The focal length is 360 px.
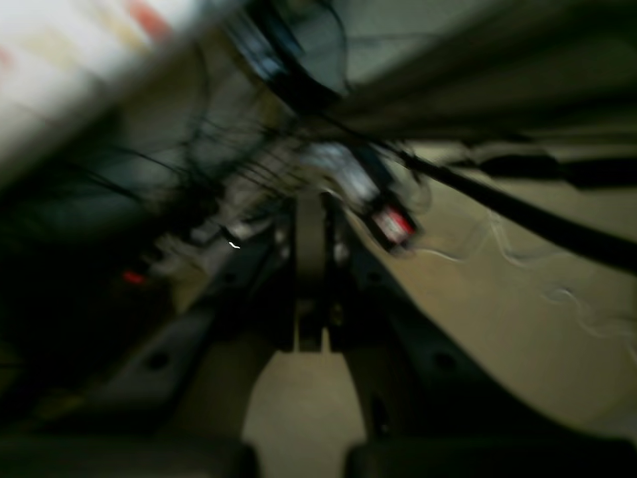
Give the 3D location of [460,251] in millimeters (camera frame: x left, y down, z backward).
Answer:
(-465, 42, -1197)

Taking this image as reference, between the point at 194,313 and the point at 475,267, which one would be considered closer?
the point at 194,313

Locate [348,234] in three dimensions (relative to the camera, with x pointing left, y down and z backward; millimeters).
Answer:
(-8, -1, -100)

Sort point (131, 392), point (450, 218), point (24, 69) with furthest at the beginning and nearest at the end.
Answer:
point (450, 218)
point (24, 69)
point (131, 392)

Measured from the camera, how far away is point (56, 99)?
5.08 inches

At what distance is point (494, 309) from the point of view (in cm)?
127.5

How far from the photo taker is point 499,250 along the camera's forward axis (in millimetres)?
1219

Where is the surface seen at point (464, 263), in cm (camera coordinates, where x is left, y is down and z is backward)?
(-48.3, 8.2, -121.0)

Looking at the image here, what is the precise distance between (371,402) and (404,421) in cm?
1.8

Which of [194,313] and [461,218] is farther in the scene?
[461,218]

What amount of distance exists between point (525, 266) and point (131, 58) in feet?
4.490

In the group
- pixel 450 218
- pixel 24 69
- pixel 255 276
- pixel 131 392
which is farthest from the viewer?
pixel 450 218

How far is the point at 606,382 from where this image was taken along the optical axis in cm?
144.4

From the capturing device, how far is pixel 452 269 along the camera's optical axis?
1.209m

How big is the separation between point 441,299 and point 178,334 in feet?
4.135

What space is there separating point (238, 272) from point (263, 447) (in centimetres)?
127.6

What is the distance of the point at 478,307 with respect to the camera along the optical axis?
1.264 m

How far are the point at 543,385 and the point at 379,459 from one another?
1693mm

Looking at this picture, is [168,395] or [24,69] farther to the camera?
[24,69]

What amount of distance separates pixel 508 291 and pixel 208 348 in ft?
4.558

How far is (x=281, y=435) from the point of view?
3.795 ft

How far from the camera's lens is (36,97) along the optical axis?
12.6cm

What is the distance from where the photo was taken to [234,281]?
84 millimetres
